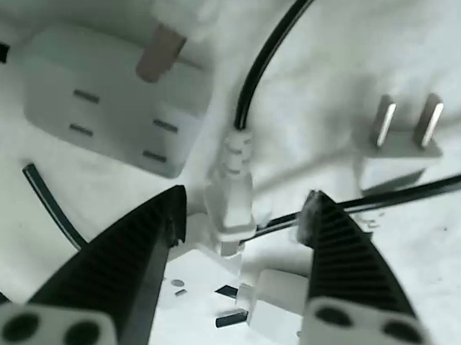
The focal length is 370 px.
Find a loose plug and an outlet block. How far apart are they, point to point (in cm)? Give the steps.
Loose plug: pixel (399, 160), depth ≈ 10.4 cm
Outlet block: pixel (116, 110), depth ≈ 9.8 cm
Difference across the image ≈ 7.8 cm
Depth difference = 10.4 − 9.8 = 0.6 cm
Distance = √(difference across the image² + depth difference²) = √(7.8² + 0.6²) = 7.8 cm
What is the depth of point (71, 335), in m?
0.069
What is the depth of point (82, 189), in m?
0.150
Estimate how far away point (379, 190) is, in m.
0.114
